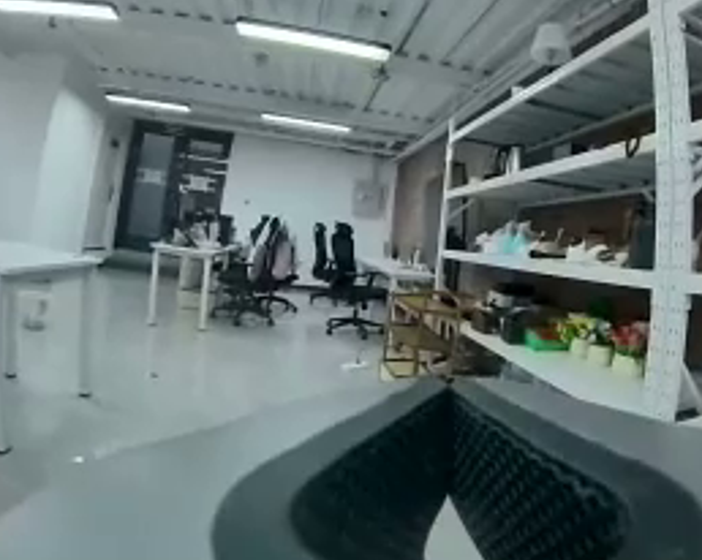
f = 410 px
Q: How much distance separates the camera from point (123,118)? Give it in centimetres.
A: 571.0 centimetres
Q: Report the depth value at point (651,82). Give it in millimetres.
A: 1364 millimetres
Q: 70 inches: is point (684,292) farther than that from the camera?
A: No
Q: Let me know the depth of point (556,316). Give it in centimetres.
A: 213.6 centimetres
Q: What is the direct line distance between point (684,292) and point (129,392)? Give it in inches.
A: 108.3 inches
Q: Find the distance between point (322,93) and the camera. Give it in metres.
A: 5.102 metres
